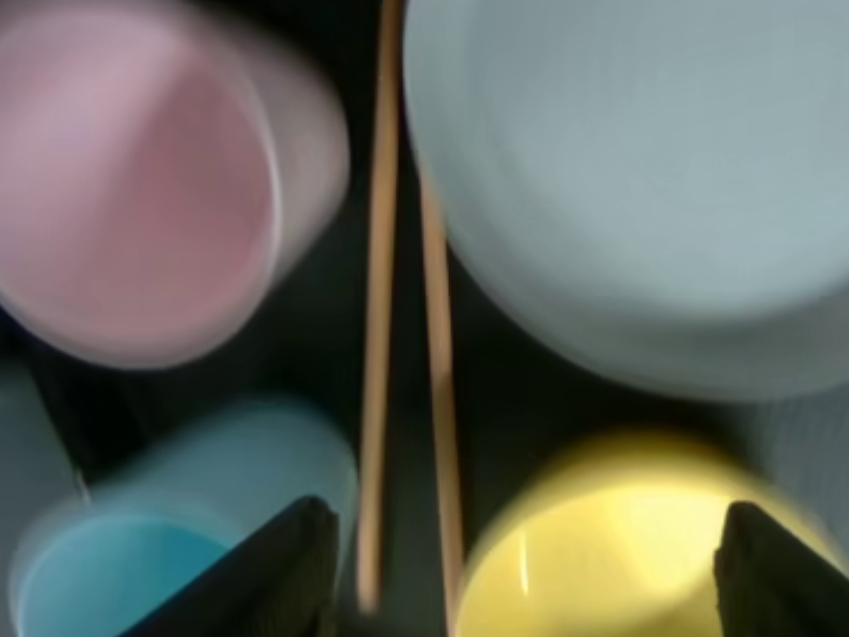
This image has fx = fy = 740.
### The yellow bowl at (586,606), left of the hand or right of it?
right

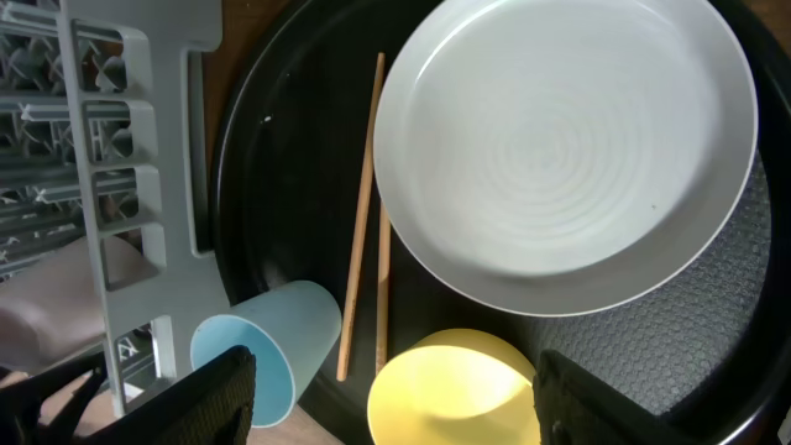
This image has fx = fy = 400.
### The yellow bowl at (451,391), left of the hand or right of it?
right

